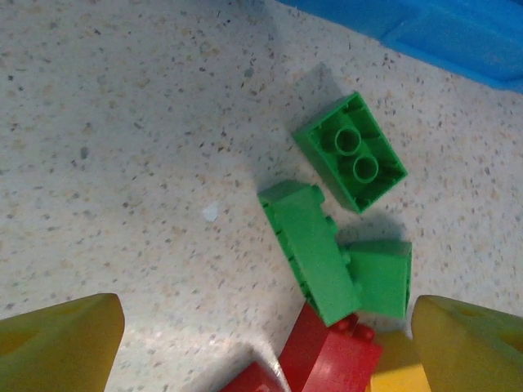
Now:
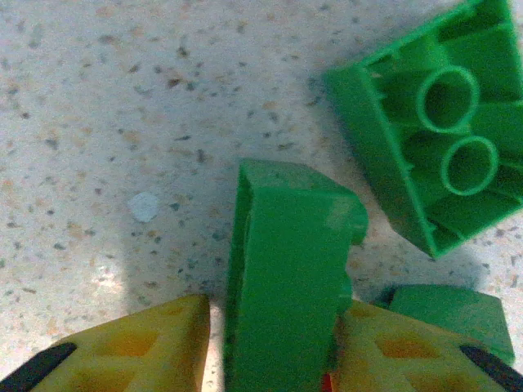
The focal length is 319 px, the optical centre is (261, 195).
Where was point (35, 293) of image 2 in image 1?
[156, 270]
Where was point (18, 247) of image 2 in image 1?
[147, 243]
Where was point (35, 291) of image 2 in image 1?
[156, 269]
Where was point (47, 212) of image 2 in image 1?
[162, 222]
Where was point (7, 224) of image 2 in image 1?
[142, 232]
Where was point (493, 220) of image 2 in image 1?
[383, 191]
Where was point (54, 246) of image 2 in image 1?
[165, 240]
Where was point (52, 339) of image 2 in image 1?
[165, 296]
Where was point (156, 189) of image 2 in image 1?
[216, 203]
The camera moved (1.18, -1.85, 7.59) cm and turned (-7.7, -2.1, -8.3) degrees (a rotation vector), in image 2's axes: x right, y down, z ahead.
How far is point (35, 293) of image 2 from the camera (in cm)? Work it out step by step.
Match in image 1: (156, 270)
Lens distortion: small
Without the rotation = (156, 270) rotated by (7.7, 2.1, 8.3) degrees = (164, 211)
Parallax in x = 164 - 35 = 129 px
Pixels from centre = 164 - 261 = -97 px
Depth = (focal length * move right - pixels from centre * move ahead) / parallax = (319 * 1.18 - (-97) * 7.59) / 129 = (376.42 - (-736.23)) / 129 = 1112.65 / 129 = 8.6 cm
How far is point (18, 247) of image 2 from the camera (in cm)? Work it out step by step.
Match in image 1: (147, 243)
Lens distortion: small
Without the rotation = (147, 243) rotated by (7.7, 2.1, 8.3) degrees = (158, 184)
Parallax in x = 158 - 18 = 140 px
Pixels from centre = 158 - 261 = -103 px
Depth = (focal length * move right - pixels from centre * move ahead) / parallax = (319 * 1.18 - (-103) * 7.59) / 140 = (376.42 - (-781.77)) / 140 = 1158.19 / 140 = 8.3 cm
